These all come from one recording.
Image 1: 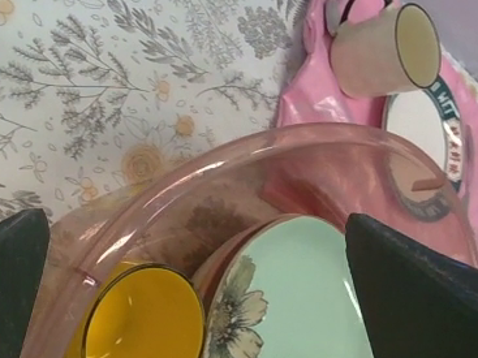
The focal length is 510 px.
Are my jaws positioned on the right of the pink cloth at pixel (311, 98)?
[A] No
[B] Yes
A

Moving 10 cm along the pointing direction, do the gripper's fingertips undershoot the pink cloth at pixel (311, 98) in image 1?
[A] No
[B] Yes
B

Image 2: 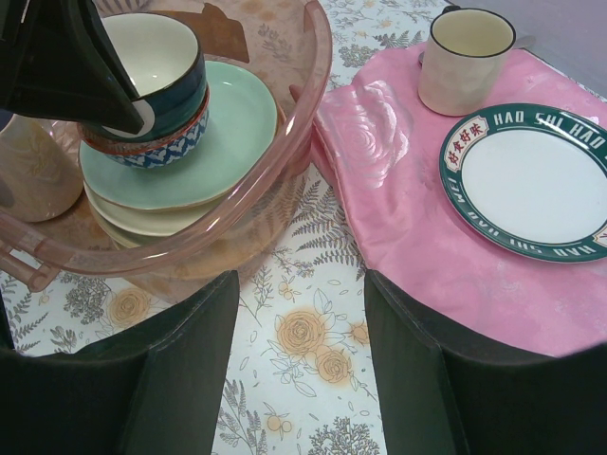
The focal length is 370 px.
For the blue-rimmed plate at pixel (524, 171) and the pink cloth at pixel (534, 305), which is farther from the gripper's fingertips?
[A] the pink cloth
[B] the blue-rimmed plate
B

